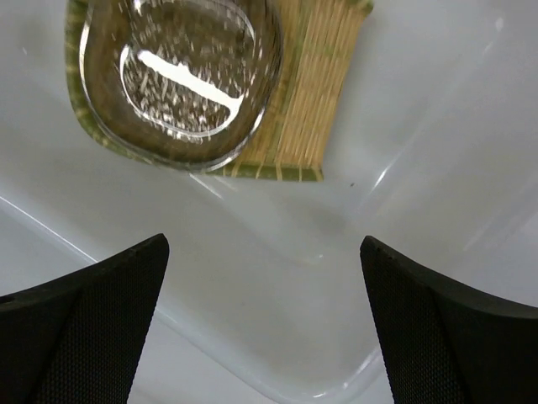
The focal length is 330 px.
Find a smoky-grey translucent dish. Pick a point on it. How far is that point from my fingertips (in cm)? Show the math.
Where the fingertips would meet: at (263, 242), depth ~ 14.9 cm
Smoky-grey translucent dish: at (180, 73), depth ~ 24.8 cm
Forward = object depth - fingertip depth = 24.8 - 14.9 = 9.9 cm
Right of the fingertips ~ -6.7 cm
Down from the fingertips ~ -11.4 cm
Total distance = sqrt(forward**2 + right**2 + down**2) = sqrt(9.9**2 + (-6.7)**2 + (-11.4)**2) = 16.5 cm
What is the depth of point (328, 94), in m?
0.236
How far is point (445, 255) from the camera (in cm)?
28.3
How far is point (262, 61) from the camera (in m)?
0.235
